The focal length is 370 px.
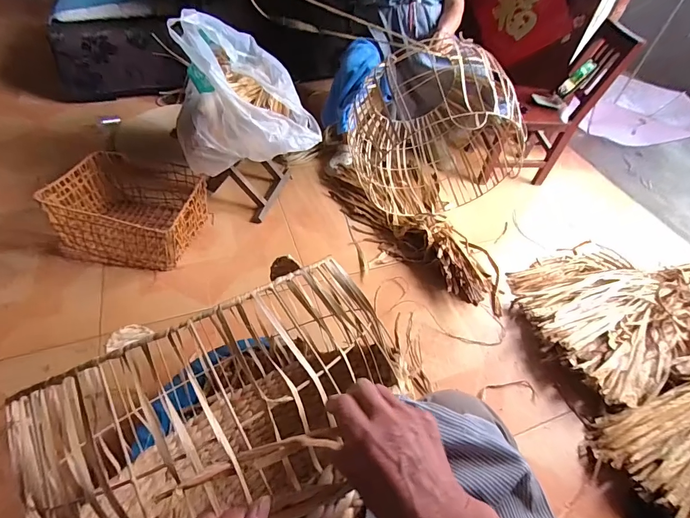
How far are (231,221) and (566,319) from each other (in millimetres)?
1111

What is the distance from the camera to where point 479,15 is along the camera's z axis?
1707mm

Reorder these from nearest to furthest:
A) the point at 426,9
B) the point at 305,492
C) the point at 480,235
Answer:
the point at 305,492
the point at 426,9
the point at 480,235

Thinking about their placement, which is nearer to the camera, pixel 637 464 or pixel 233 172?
pixel 637 464

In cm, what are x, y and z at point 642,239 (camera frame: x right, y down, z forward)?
(107.1, -7.0, 133.3)

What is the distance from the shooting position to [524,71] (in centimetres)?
165.9

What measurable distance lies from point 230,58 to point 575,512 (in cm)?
153.1

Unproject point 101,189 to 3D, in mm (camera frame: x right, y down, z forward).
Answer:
(-817, -234, 1244)

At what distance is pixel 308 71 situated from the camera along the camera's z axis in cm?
181.3

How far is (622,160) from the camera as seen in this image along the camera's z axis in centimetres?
179.0

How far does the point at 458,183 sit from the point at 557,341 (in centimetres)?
67.0

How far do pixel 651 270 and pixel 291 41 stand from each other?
1.71 m

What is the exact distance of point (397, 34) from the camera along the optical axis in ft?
4.34

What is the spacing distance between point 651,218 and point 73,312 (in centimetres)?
196.3

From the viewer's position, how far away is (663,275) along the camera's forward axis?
3.800 feet

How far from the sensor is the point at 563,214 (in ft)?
4.92

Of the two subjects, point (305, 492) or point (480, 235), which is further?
point (480, 235)

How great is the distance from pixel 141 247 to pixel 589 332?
4.420ft

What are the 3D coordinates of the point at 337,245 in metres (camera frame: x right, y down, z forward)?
(-0.028, -0.046, 1.294)

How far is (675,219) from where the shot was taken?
165.8 cm

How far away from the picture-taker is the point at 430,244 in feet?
3.97

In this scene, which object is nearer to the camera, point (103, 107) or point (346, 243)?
point (346, 243)

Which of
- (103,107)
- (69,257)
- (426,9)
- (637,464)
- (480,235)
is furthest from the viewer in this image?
(103,107)
